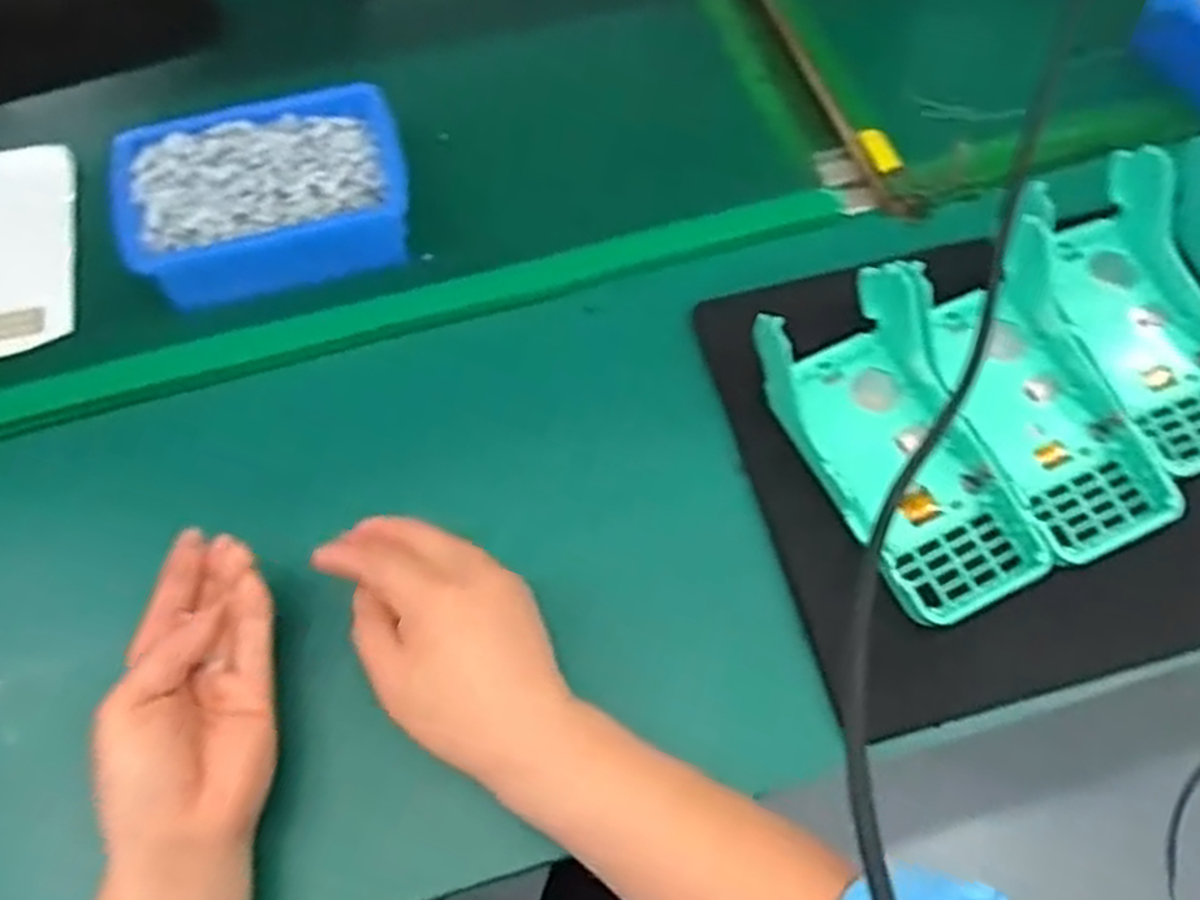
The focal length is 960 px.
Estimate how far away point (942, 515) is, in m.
0.458
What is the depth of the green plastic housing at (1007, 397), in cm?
48.9
